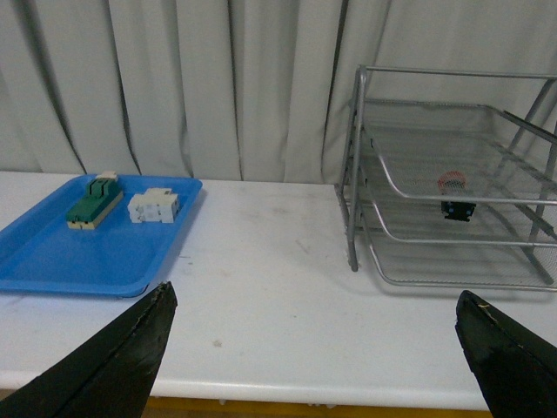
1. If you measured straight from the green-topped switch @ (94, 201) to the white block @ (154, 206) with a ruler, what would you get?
Approx. 0.112 m
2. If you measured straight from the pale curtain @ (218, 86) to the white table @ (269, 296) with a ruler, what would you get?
Approx. 0.391 m
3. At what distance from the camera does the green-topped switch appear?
Approx. 0.607 m
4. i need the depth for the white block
Approx. 0.593 m
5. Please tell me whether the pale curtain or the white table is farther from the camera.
The pale curtain
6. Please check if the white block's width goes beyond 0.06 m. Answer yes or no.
Yes
